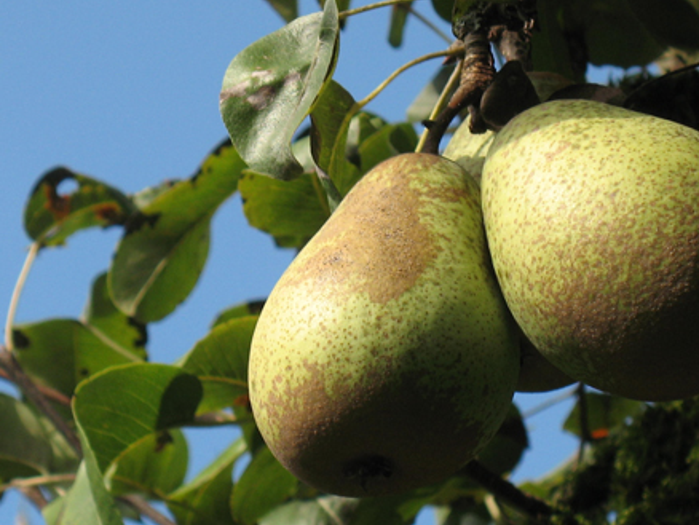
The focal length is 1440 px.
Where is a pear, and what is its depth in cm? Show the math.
Location: (387, 339)
Opposite edges: (342, 495), (438, 157)
Span in pixels = sqrt((438 - 342)**2 + (495 - 157)**2) = 351 px
Actual span ~ 8.0 cm
Distance = focal length * actual span / span in pixels = 1440 * 8.0 / 351 = 32.8 cm
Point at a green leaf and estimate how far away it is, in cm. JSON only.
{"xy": [278, 90], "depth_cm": 34.2}
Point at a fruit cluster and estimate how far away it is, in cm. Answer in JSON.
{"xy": [513, 292], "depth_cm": 32.8}
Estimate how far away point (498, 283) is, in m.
0.341
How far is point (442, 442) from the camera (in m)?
0.326
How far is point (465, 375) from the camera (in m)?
0.322
